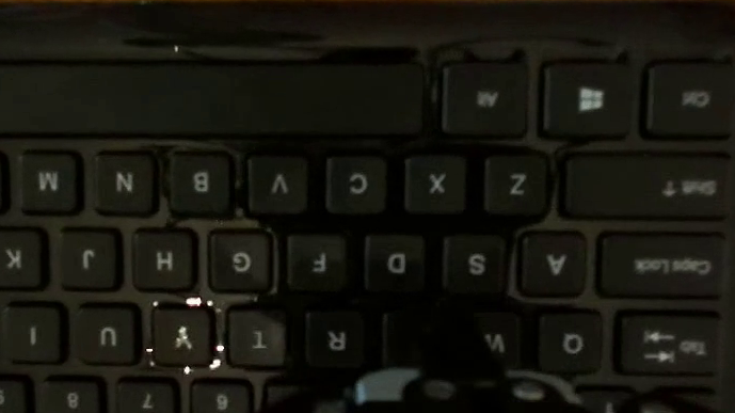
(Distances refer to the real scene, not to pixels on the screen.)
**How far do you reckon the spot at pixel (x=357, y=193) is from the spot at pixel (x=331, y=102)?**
22 mm.

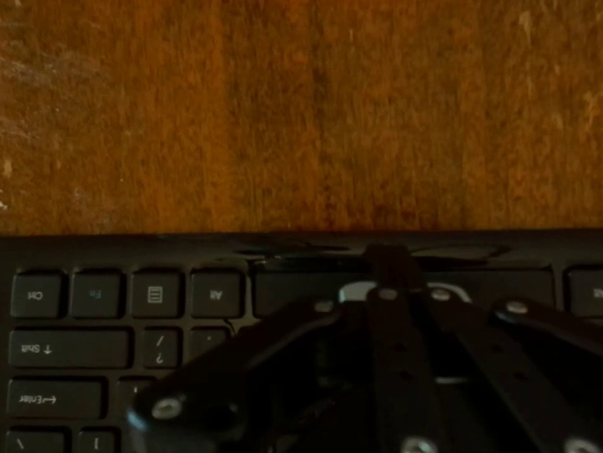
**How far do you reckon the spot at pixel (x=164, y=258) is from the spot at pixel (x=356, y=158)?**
87 mm.

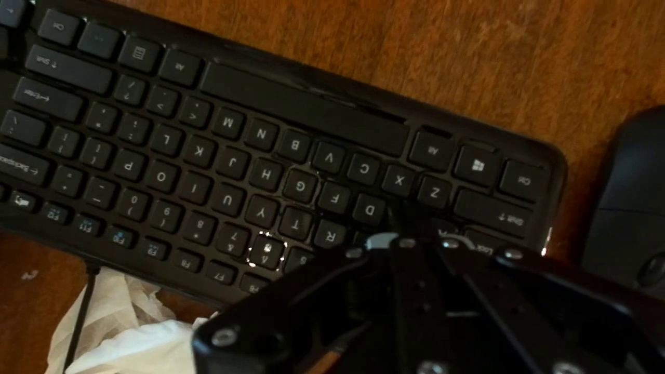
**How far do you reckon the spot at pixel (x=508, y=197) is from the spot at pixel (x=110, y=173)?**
209 mm.

